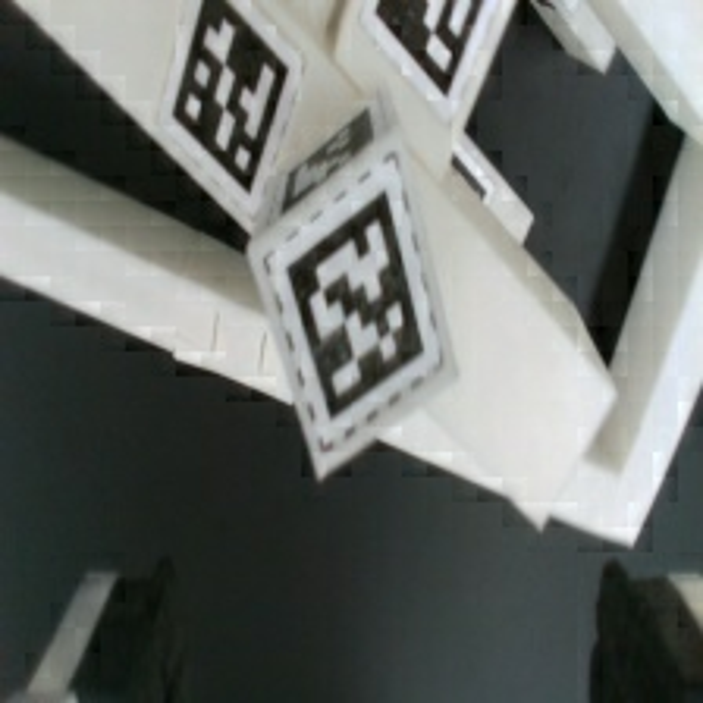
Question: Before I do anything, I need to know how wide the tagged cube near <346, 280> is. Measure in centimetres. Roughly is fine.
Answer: 3 centimetres

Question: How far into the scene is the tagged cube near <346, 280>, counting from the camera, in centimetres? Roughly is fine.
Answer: 9 centimetres

